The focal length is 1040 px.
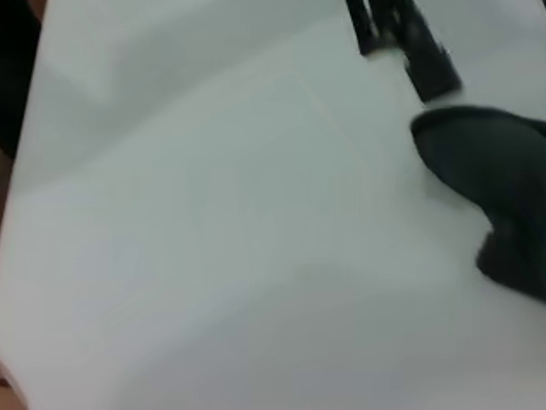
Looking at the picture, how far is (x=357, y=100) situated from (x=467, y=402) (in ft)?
0.585

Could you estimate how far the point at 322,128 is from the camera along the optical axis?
0.471m

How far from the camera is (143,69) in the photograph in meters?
0.531

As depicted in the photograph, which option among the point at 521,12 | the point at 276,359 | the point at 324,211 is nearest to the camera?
the point at 276,359

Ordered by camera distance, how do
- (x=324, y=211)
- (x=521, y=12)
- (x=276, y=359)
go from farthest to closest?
(x=521, y=12)
(x=324, y=211)
(x=276, y=359)

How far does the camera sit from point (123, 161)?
0.475m

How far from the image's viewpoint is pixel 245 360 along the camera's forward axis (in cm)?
37.5

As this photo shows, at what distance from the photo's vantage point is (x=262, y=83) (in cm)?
50.6

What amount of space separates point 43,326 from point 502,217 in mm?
178

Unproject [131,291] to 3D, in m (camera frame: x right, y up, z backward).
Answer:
(-0.055, -0.034, -0.410)

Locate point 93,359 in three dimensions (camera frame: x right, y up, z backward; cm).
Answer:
(-6.5, -5.6, -38.7)

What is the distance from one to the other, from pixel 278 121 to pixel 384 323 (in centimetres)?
13.6

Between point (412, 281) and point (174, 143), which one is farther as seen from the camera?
point (174, 143)

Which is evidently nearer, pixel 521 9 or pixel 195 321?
pixel 195 321

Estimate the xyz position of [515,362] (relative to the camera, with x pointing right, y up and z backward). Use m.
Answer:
(0.082, -0.053, -0.355)

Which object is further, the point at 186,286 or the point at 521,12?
the point at 521,12

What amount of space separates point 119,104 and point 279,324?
0.174 meters

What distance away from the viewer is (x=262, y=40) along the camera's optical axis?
1.757 ft

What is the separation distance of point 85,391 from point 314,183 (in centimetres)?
13.0

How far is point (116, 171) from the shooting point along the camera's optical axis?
46.9 centimetres

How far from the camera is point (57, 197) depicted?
1.513 feet

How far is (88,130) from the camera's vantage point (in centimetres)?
49.7

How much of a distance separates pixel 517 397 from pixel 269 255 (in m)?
0.115
